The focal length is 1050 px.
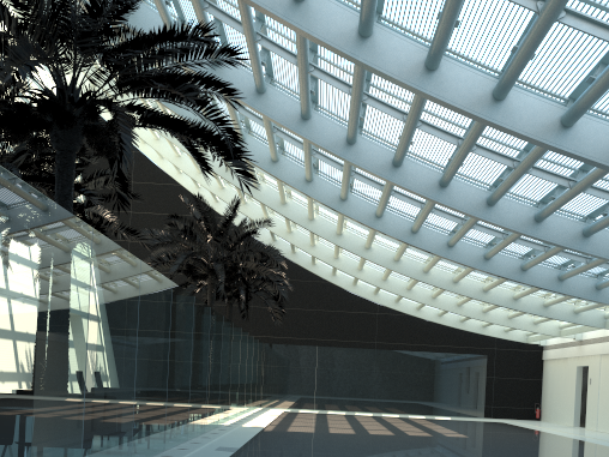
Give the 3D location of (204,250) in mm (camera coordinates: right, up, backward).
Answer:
(-3058, -704, -32630)

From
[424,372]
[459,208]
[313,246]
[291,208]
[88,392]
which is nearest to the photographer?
[88,392]

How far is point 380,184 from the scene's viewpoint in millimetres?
23077

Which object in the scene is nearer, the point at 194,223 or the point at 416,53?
the point at 416,53

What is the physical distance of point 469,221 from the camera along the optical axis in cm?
2212

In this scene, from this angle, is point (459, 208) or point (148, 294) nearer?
point (148, 294)

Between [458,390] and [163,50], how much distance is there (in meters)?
30.9

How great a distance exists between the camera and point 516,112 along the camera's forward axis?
13838 mm

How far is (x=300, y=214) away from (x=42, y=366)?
23.3m

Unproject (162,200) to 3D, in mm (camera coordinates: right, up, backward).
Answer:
(-5942, 1067, -45160)

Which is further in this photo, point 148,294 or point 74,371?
point 148,294

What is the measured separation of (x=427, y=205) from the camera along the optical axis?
22189 millimetres

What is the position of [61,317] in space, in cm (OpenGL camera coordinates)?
(-220, -81, -962)

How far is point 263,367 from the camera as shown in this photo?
140 ft

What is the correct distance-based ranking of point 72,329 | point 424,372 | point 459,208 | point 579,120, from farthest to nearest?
point 424,372
point 459,208
point 579,120
point 72,329

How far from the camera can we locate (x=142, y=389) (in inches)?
549

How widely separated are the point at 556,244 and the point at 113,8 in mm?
9668

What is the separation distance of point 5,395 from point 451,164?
453 inches

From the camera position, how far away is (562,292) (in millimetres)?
25623

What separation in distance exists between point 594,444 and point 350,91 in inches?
529

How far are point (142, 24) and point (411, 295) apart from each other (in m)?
19.7

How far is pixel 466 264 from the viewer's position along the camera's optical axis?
84.5 feet

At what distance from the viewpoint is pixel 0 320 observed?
25.7 feet
